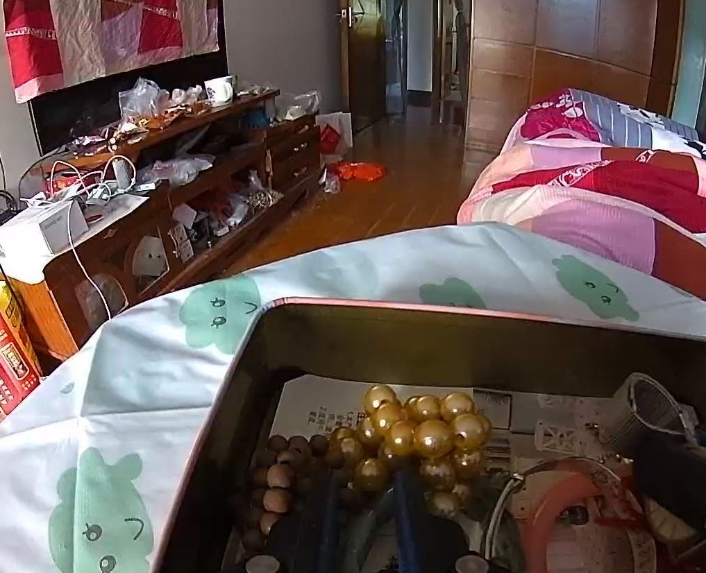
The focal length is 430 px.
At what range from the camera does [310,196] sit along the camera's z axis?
1.996 m

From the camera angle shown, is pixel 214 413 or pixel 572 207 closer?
pixel 214 413

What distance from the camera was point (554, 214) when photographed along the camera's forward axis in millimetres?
485

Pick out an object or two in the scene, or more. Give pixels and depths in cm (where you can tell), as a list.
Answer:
- greenish bangle (361, 531)
- rectangular tin (496, 330): 15.5 cm

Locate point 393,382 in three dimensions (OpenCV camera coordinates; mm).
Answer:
(17, 41, 178)

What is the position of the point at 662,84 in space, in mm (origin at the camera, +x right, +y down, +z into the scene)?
(1884, -1410, 1949)

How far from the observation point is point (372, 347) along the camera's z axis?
168 mm

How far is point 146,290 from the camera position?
44.44 inches

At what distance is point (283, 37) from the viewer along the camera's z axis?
2.096m

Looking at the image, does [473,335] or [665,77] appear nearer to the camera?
[473,335]

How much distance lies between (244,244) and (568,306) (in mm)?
1432

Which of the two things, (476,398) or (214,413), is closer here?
(214,413)

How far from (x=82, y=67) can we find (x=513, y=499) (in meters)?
1.442

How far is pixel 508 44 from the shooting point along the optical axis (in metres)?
2.396

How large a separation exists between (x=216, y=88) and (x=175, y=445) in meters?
1.397

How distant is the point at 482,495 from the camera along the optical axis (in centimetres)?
12.2

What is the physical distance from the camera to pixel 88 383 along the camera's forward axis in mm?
170

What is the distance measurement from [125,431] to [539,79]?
9.928 ft
